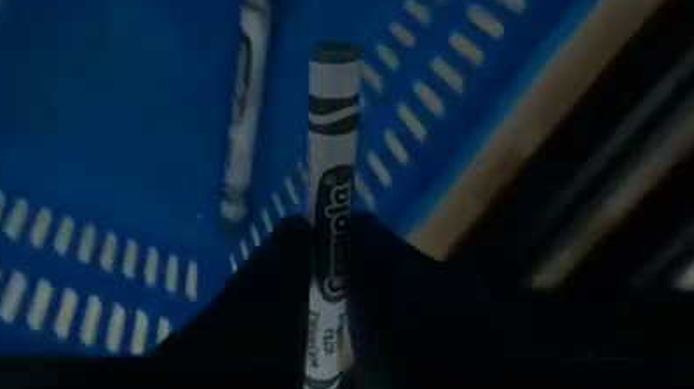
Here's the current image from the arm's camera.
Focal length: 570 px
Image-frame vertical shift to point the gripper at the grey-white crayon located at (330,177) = Up.
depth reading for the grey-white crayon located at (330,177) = 0.102 meters.
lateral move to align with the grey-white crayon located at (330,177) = 0.002 meters left.
